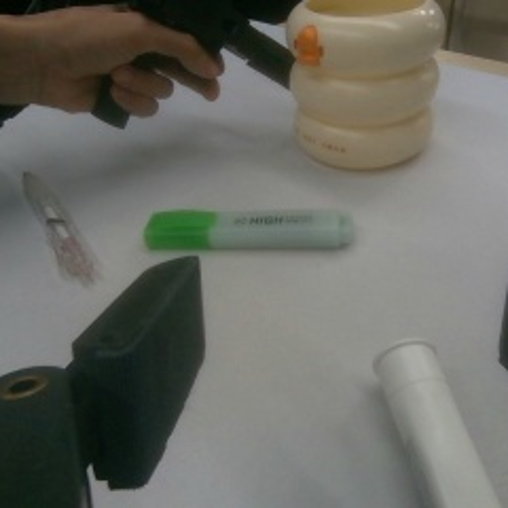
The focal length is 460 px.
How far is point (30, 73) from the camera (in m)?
0.277
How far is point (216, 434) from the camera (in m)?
0.184
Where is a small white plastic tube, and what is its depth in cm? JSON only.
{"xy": [451, 481], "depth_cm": 14.3}
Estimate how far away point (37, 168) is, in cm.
35.4
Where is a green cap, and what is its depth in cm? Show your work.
Pixel: (178, 227)
Endpoints: (144, 229), (208, 229)
Apparent size = 208 - 144 = 64 px
True size ≈ 3.9 cm
Distance from the camera = focal length · true size / apparent size = 460 · 3.9 / 64 = 28.0 cm
